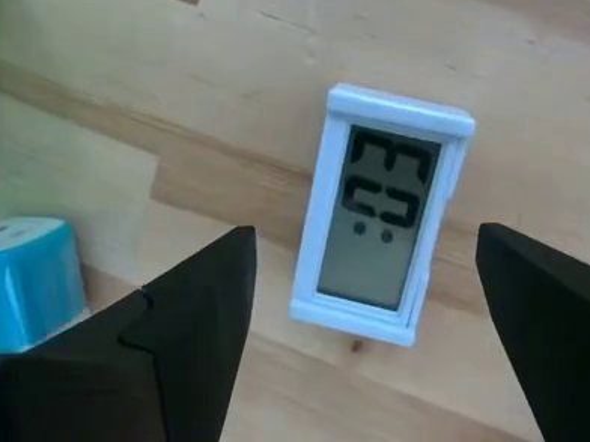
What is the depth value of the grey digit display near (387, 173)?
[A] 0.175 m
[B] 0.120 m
B
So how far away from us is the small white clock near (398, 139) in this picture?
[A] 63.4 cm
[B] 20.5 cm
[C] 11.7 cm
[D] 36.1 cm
C
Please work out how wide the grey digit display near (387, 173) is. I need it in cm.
2.1 cm
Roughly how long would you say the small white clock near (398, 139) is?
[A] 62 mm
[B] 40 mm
A
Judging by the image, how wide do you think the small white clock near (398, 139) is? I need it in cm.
3.2 cm
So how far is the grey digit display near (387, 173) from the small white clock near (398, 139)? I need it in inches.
0.4 in
